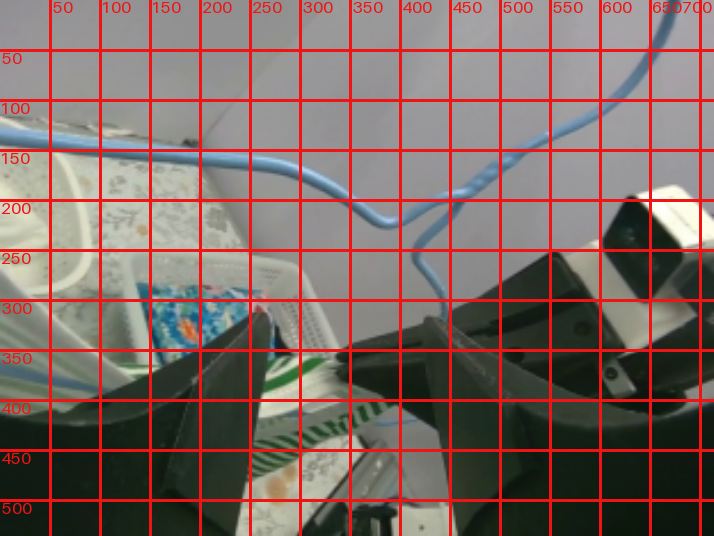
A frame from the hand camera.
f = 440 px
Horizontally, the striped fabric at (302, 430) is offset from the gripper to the left.
